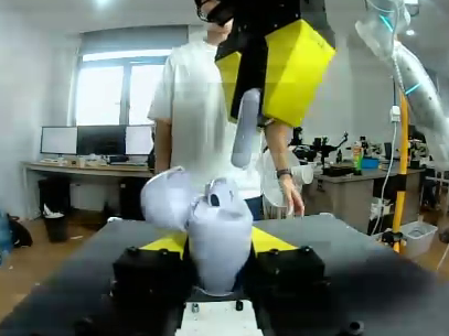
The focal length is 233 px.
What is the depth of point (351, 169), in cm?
150.2
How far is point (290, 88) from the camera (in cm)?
8.5
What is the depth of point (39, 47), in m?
2.168
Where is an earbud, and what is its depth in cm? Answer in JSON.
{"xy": [246, 130], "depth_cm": 9.4}
